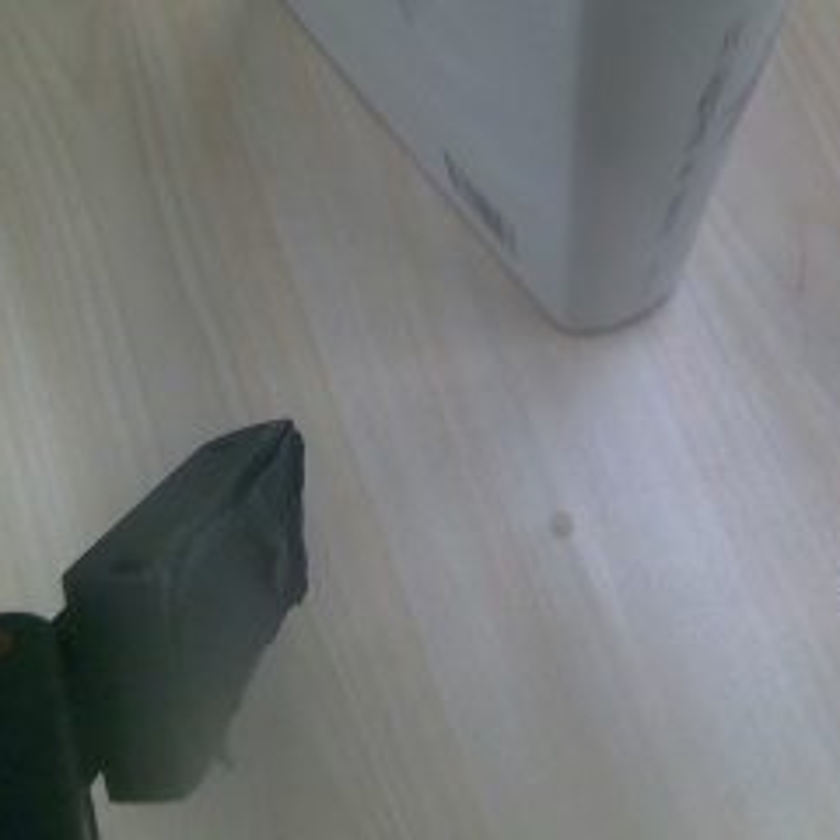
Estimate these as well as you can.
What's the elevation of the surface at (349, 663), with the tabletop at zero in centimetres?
0.0cm

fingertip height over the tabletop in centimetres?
8.3cm

